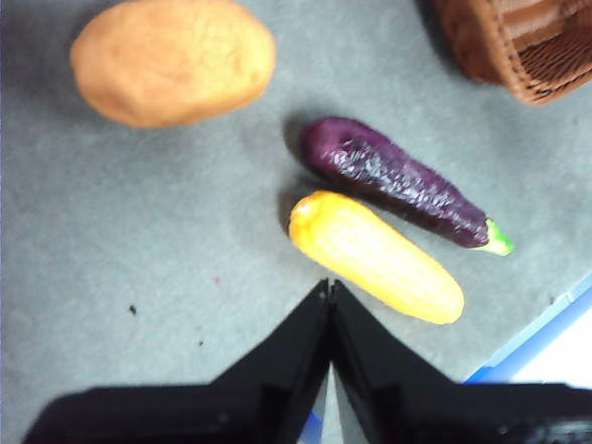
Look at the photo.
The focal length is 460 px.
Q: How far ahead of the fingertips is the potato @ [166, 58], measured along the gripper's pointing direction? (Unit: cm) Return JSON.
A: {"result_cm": 8.2}
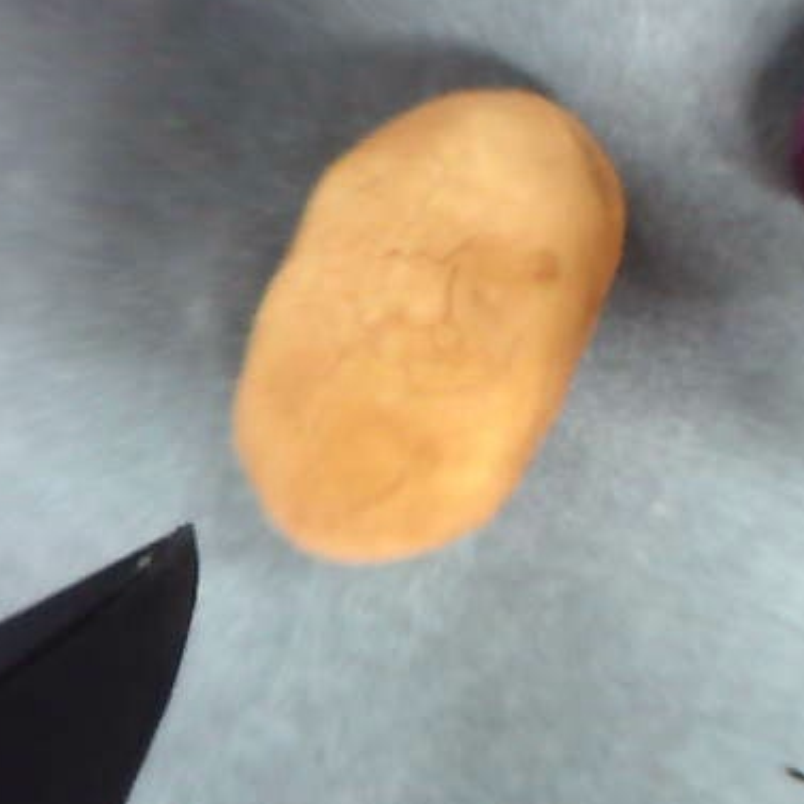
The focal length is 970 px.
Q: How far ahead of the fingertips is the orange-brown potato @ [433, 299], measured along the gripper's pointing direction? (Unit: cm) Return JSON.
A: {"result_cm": 3.5}
